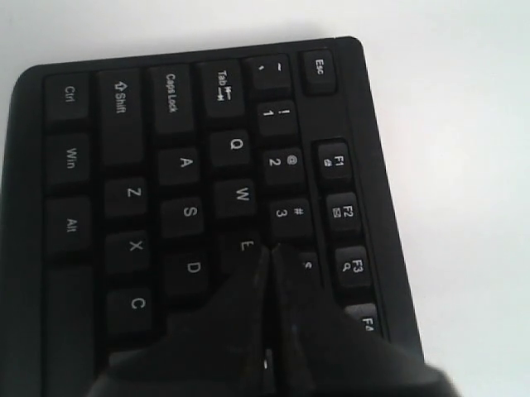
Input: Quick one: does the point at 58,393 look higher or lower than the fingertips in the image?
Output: In the image, the point at 58,393 appears lower than the fingertips.
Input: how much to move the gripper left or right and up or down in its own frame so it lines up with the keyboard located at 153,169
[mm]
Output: It's 41 mm to the left and 27 mm up in the gripper's frame.
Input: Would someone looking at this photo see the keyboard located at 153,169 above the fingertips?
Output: Yes.
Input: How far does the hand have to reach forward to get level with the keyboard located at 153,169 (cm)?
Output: Close to 3.8 cm.
